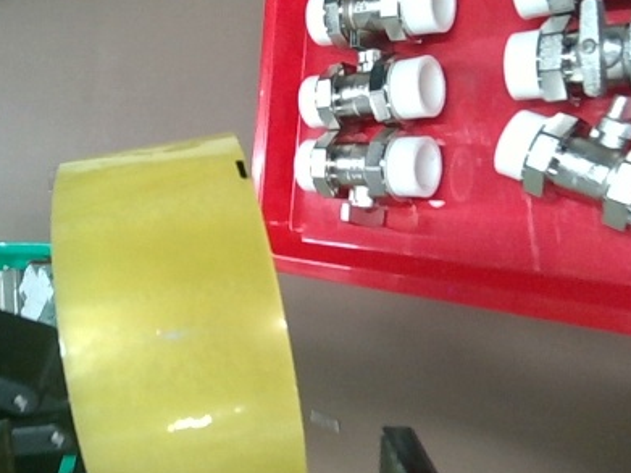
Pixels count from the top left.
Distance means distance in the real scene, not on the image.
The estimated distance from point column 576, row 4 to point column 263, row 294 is 31.8 cm.
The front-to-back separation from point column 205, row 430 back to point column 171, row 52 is 49.9 cm.
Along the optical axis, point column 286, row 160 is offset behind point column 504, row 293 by 12.3 cm.
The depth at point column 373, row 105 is 43.6 cm.
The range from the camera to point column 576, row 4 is 36.7 cm.
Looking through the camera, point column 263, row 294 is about 13.3 cm away.
